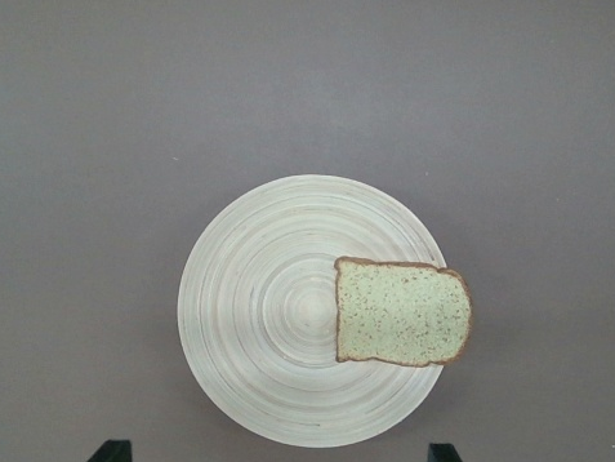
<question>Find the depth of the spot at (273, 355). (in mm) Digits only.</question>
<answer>563</answer>
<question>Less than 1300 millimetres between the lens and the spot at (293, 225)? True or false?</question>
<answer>true</answer>
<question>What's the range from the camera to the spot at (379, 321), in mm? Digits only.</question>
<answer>525</answer>
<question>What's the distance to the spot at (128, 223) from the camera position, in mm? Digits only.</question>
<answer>576</answer>
